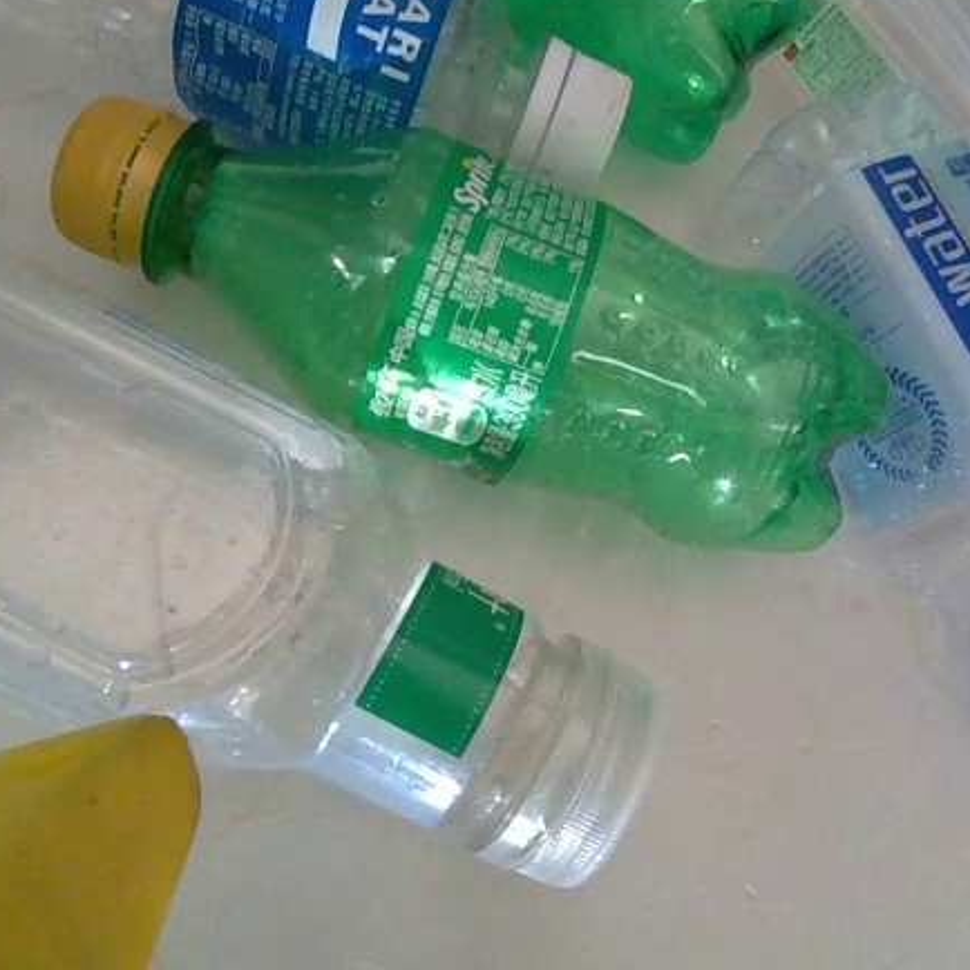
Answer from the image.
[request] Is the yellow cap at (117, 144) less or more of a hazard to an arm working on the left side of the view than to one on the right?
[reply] more
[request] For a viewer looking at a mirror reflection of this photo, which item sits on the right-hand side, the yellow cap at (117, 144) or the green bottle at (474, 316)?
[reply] the yellow cap
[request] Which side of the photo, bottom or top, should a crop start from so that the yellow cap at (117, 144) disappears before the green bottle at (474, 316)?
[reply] top
